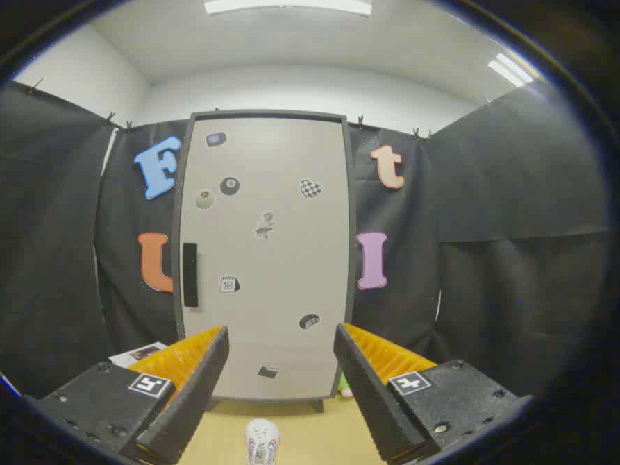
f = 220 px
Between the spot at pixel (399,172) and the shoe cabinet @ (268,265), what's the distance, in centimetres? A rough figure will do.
100 centimeters
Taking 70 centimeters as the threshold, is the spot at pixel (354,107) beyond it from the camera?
yes
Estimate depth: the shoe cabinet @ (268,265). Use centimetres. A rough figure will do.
40 centimeters
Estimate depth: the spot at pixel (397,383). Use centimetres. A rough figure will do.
7 centimeters
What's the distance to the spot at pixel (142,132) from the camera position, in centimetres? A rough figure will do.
93 centimeters
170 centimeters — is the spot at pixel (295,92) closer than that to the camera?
yes
